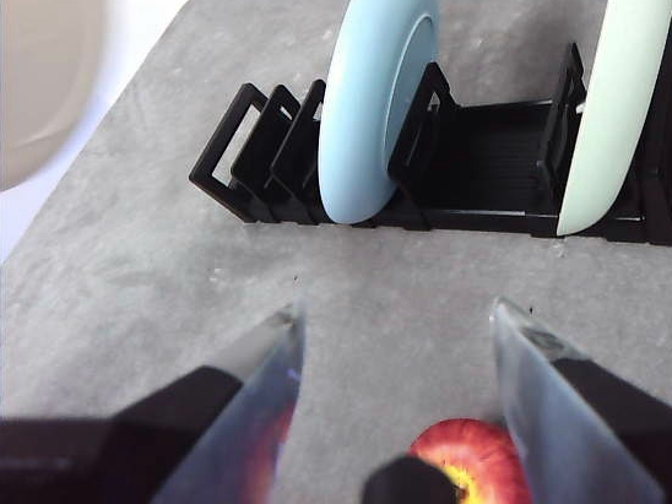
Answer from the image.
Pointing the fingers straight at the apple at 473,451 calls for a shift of 3.6 centimeters to the right and 13.5 centimeters down.
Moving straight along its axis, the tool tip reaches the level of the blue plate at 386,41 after 21.7 centimeters.
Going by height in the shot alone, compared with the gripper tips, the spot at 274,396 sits lower.
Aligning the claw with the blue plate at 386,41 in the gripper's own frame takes 0.8 centimeters to the left and 4.7 centimeters up.
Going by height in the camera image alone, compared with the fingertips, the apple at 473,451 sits lower.
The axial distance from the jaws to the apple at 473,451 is 9.2 centimeters.
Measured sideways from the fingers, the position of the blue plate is 0.8 centimeters to the left.
